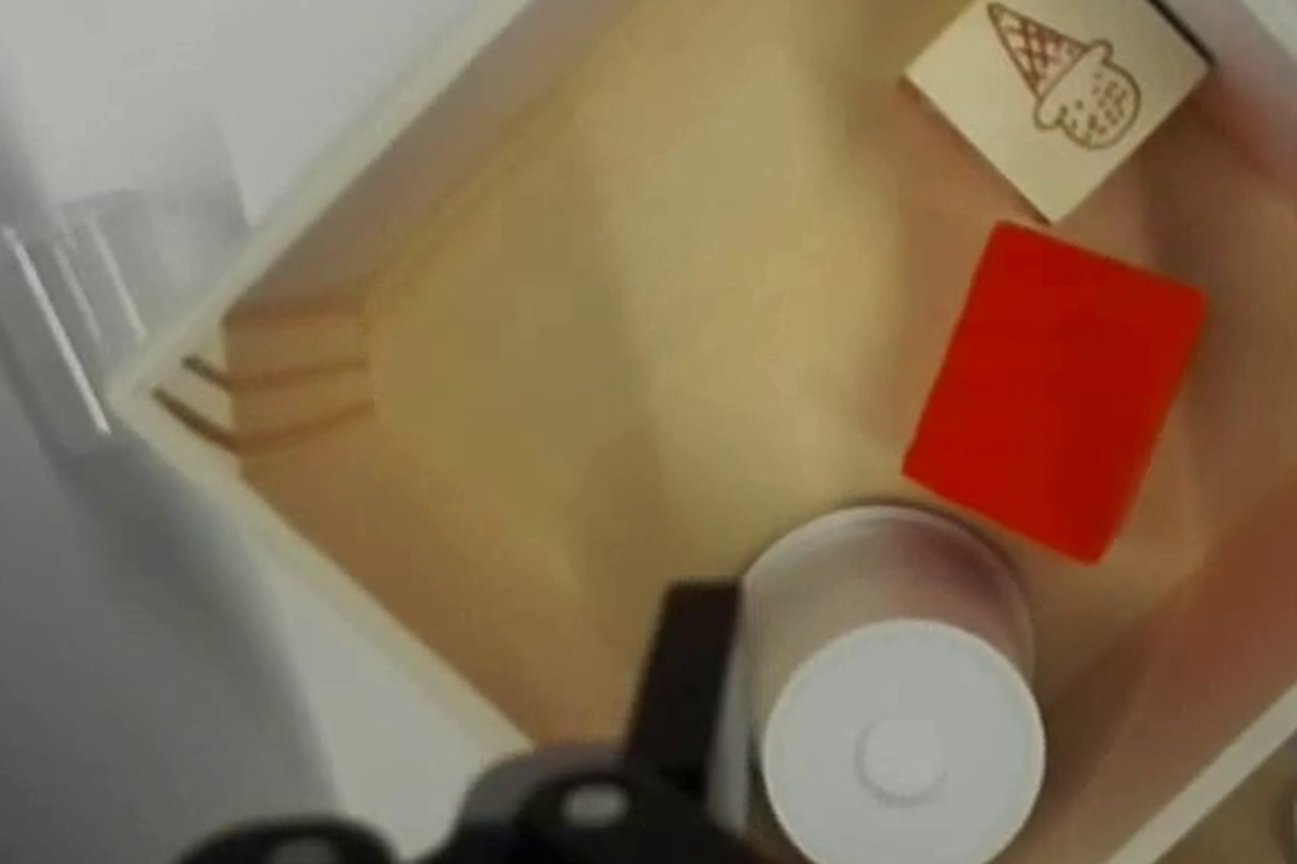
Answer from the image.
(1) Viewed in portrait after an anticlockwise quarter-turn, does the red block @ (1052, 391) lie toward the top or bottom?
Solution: Top
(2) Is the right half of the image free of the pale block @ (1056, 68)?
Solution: No
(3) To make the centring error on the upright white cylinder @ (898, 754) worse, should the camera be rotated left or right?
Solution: Left
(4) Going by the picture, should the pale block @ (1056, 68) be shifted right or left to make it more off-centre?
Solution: Right
